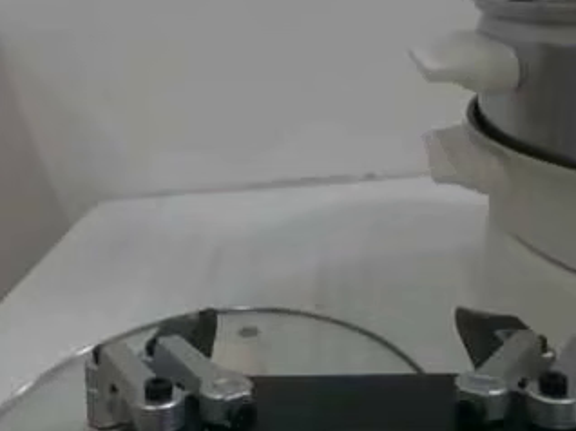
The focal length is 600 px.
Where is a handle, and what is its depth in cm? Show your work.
Pixel: (464, 58)
Opposite edges: (415, 61), (518, 61)
Apparent size = 518 - 415 = 103 px
Real size: about 5.2 cm
Distance = focal length * real size / apparent size = 600 * 5.2 / 103 = 30.3 cm
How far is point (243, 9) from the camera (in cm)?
64.3
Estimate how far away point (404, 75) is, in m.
0.659
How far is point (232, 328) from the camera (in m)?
0.429
